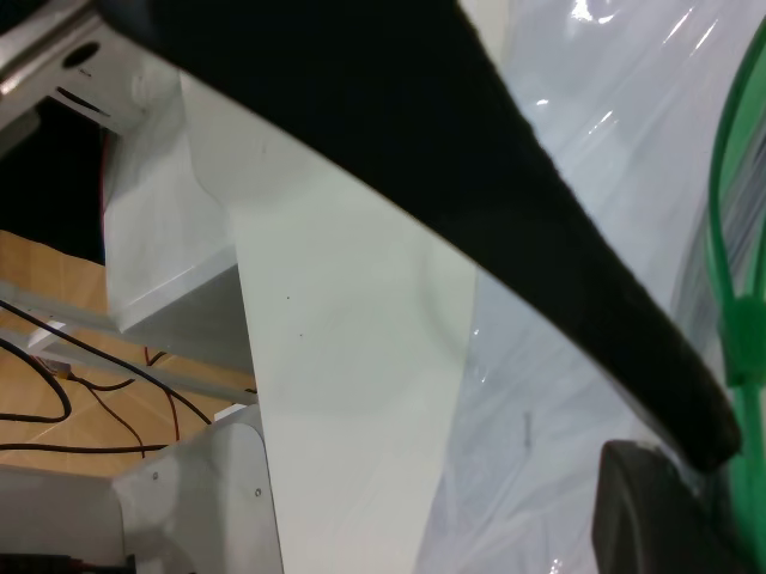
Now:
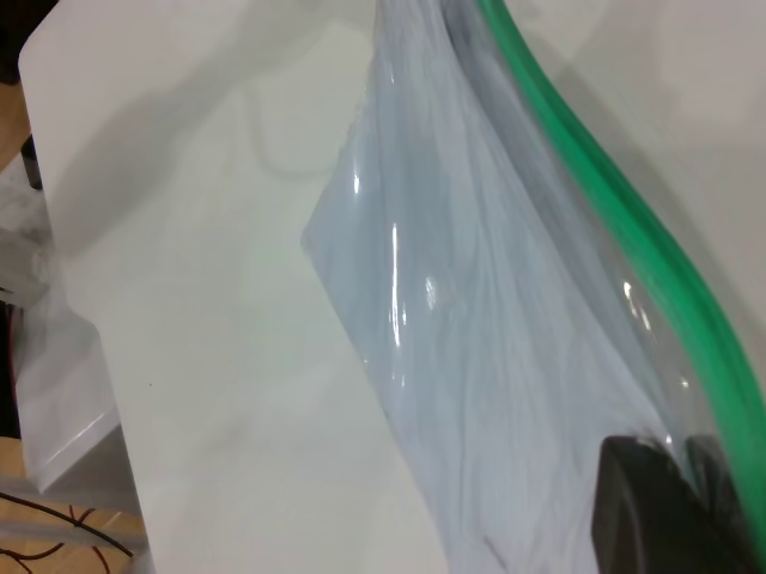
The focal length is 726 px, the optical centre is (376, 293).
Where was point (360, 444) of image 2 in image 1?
[568, 463]
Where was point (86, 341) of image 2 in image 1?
[182, 185]
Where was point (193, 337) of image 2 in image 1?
[351, 261]
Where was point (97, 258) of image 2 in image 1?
[238, 131]
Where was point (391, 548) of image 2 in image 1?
out of view
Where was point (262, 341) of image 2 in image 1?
[444, 291]
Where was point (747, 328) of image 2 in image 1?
out of view
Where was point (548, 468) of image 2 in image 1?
out of view
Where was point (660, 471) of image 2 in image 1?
on the gripper
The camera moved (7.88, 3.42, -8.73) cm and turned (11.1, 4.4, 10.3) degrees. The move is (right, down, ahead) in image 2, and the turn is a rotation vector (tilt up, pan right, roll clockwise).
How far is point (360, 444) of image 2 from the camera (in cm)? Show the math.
In image 1: (568, 463)
Lens distortion: small
Without the rotation = (568, 463) rotated by (-11.1, -4.4, -10.3) degrees = (561, 580)
Shift in x = 561 - 360 = 201 px
Pixels from centre = 561 - 376 = 185 px
Depth = (focal length * move right - pixels from centre * move ahead) / shift = (726 * 7.88 - 185 * (-8.73)) / 201 = (5720.88 - (-1615.05)) / 201 = 7335.93 / 201 = 36.5 cm
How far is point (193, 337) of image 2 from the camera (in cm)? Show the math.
In image 1: (351, 261)
Lens distortion: small
Without the rotation = (351, 261) rotated by (-11.1, -4.4, -10.3) degrees = (302, 412)
Shift in x = 302 - 193 = 109 px
Pixels from centre = 302 - 376 = -74 px
Depth = (focal length * move right - pixels from centre * move ahead) / shift = (726 * 7.88 - (-74) * (-8.73)) / 109 = (5720.88 - 646.02) / 109 = 5074.86 / 109 = 46.6 cm
